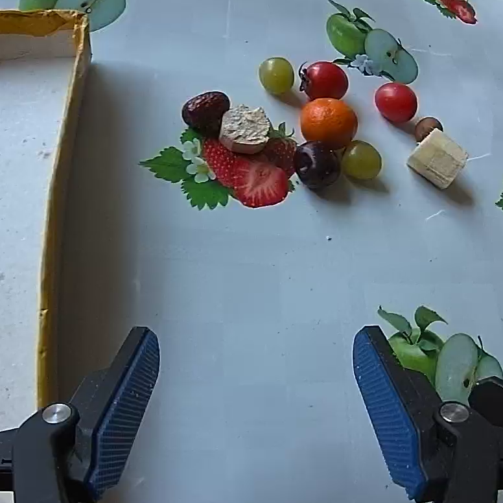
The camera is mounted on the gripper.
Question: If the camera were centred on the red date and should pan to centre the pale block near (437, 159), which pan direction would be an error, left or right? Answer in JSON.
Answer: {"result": "left"}

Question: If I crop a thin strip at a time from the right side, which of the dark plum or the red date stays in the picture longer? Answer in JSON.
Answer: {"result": "the red date"}

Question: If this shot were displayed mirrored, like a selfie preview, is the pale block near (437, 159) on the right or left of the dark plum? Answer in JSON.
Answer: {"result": "left"}

